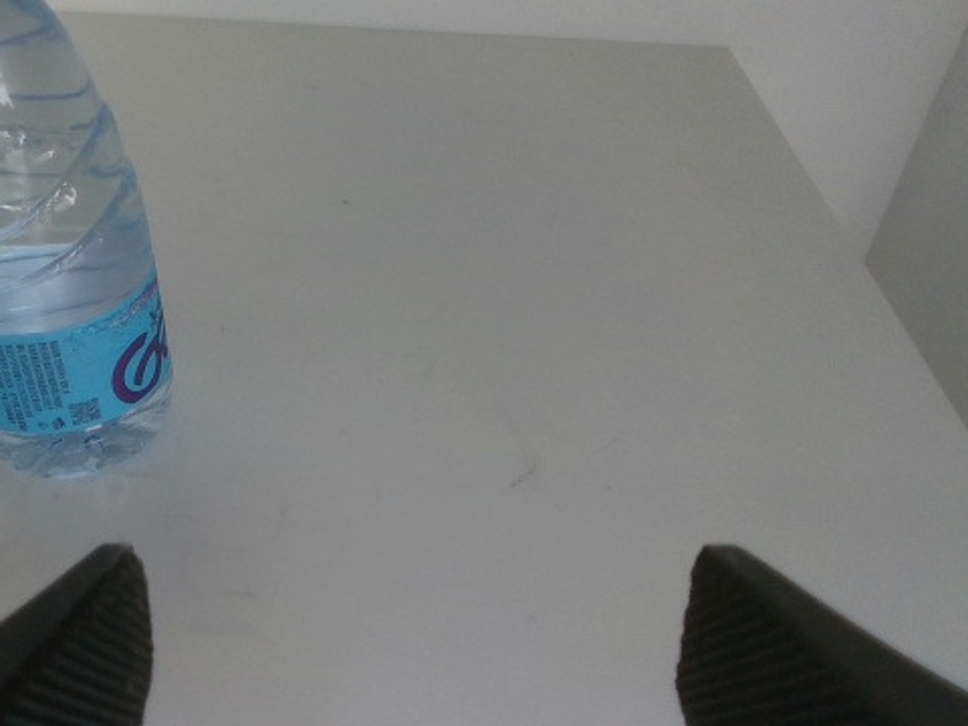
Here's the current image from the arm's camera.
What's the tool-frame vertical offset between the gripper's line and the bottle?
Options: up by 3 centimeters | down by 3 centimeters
up by 3 centimeters
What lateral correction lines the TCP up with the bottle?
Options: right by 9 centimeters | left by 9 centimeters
left by 9 centimeters
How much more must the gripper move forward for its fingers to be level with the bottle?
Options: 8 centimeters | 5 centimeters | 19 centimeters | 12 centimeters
12 centimeters
